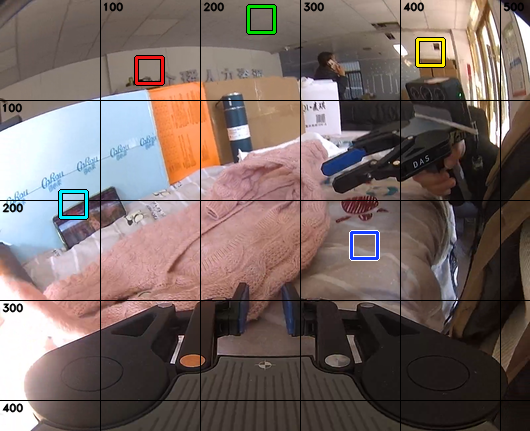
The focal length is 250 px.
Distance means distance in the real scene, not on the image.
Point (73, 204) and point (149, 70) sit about 4.53 m from each other.
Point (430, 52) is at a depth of 3.91 m.
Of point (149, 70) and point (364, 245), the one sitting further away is point (149, 70).
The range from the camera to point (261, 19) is 3.22 m.
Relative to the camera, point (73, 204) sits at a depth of 0.40 m.
